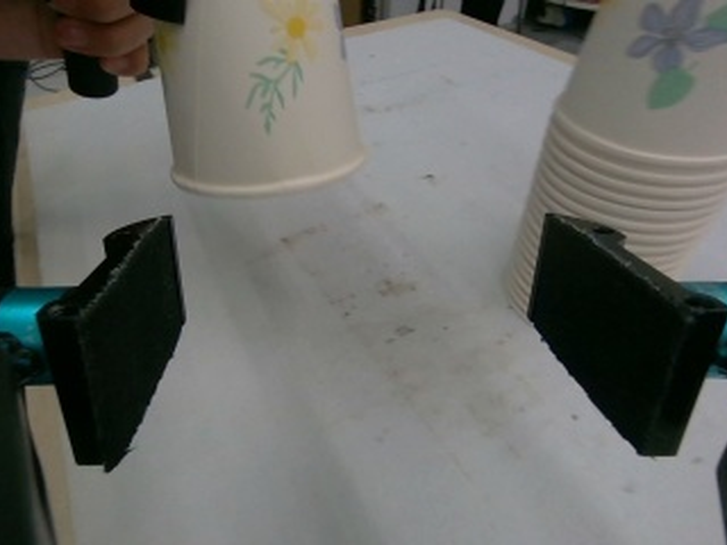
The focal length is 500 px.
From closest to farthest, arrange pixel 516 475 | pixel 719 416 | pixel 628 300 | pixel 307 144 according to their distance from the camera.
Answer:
1. pixel 628 300
2. pixel 307 144
3. pixel 516 475
4. pixel 719 416

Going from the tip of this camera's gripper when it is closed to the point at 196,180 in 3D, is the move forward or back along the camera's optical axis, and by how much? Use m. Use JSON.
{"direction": "forward", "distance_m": 0.048}

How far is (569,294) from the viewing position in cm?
10.3

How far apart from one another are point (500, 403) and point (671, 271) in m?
0.092

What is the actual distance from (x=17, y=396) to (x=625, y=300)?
3.63 inches

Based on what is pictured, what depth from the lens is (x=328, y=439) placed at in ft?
0.676

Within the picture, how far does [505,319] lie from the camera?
10.16 inches

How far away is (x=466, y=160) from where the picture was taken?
374 millimetres

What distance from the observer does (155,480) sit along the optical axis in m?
0.191

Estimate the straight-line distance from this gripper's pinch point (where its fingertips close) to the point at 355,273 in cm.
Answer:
16.8

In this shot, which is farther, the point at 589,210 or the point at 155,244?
the point at 589,210

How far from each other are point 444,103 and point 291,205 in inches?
7.77

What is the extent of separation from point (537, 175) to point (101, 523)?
23.0 cm

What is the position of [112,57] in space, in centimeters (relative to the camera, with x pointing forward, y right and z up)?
(21.2, -11.3, 9.7)

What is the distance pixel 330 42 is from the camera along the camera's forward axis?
151 mm

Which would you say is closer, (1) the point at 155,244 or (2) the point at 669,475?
(1) the point at 155,244

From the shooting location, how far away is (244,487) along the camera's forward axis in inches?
7.48

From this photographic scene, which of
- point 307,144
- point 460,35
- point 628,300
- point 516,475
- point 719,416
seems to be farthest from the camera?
point 460,35

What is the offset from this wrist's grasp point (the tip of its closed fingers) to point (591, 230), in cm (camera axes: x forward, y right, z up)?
(-1.1, 4.6, 1.5)

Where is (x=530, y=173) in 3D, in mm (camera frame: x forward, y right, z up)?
(360, 117, 70)

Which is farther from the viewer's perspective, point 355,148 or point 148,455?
point 148,455

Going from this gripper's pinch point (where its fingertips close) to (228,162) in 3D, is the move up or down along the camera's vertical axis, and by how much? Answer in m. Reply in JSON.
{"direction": "up", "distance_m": 0.041}

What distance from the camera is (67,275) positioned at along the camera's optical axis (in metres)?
0.276

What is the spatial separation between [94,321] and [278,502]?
0.141m

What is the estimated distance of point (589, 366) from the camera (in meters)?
0.097

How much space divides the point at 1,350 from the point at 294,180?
103mm

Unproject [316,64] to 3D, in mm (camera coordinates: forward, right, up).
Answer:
(148, -14, 63)
